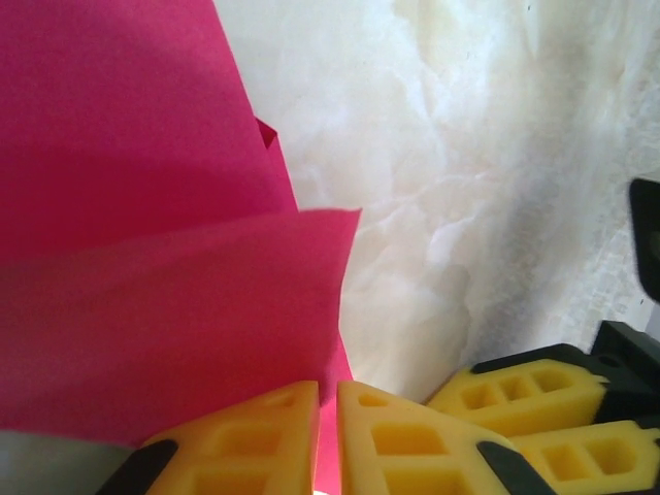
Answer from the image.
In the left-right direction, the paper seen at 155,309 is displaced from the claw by 1.0 inches to the left.
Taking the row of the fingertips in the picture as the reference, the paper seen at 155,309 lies above it.
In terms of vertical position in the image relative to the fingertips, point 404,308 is further up.
